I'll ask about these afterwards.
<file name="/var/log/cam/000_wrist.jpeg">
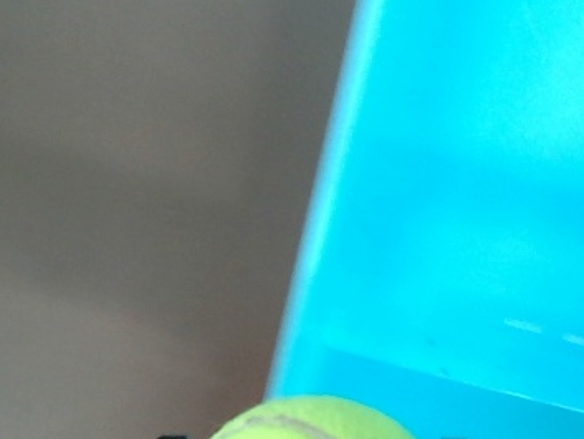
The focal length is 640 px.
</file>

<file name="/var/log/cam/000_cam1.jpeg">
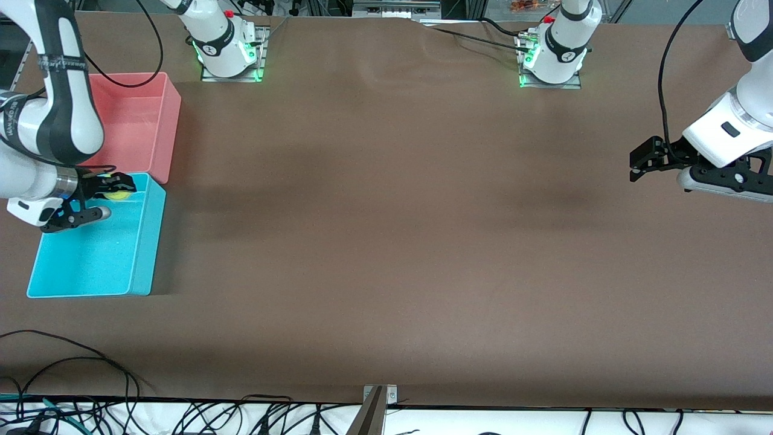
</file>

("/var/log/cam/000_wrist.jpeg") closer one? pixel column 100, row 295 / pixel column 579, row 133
The nearer one is pixel column 579, row 133.

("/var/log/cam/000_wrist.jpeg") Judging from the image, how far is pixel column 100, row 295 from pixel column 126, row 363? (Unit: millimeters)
The distance is about 41 mm.

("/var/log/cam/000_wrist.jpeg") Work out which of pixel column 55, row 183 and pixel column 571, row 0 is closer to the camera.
Pixel column 571, row 0 is the nearer one.

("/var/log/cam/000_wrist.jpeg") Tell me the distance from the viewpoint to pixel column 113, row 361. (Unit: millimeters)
Depth: 354 mm.

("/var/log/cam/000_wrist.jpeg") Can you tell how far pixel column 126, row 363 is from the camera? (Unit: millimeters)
353 mm from the camera.

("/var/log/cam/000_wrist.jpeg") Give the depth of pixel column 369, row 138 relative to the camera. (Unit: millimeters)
Roughly 288 mm from the viewpoint.

